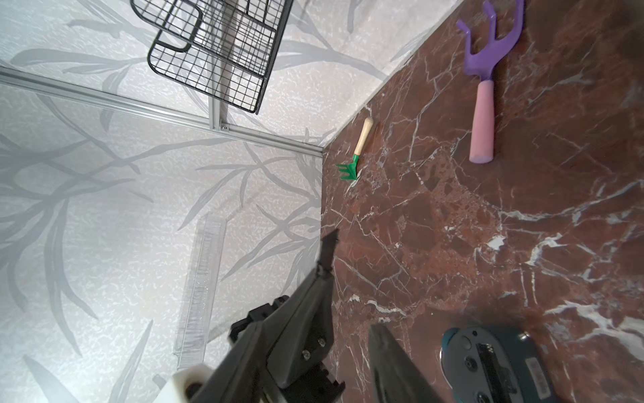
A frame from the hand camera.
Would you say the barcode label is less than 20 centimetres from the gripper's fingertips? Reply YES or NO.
NO
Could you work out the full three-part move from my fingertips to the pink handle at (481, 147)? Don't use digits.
right by twenty-one centimetres, then up by two centimetres, then forward by twenty-three centimetres
